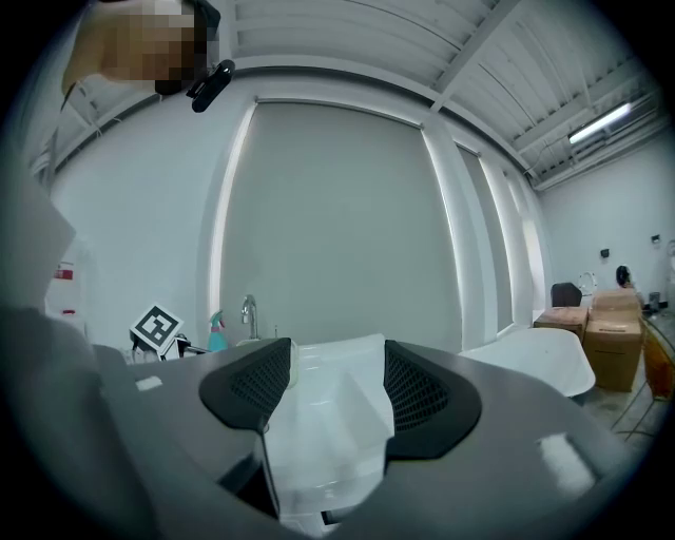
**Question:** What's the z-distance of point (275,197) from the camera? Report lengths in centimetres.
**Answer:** 77.8 cm

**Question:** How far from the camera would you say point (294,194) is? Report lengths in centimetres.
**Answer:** 80.4 cm

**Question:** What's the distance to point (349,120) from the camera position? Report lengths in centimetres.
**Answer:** 100.2 cm

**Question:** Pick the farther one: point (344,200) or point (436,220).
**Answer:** point (436,220)

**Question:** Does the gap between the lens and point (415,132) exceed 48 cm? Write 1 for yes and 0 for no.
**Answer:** 1

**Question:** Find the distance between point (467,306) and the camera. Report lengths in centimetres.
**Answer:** 92.9 cm

